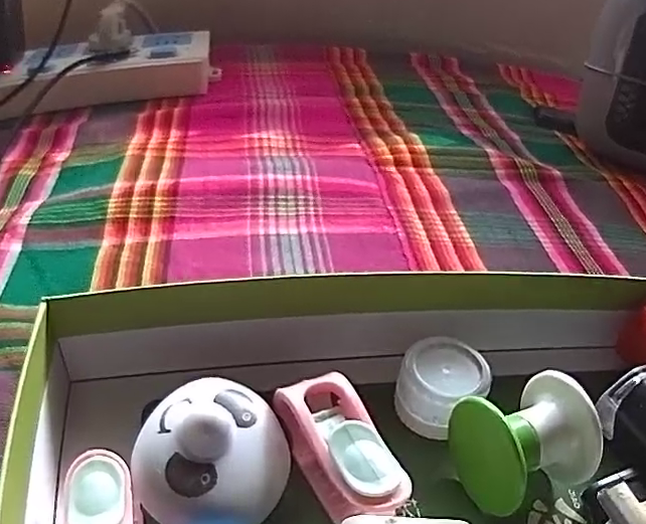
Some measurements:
Compute the norm of the vector from the green tray at 12,459 to the surface at 333,312. Measure in centimetres. Number only.
10.1
What's the distance to the green tray at 12,459 from the camera position in centimetres? Number only.
12.7
Determine whether the surface at 262,308 or the surface at 195,397 is closer to the camera.
surface at 195,397
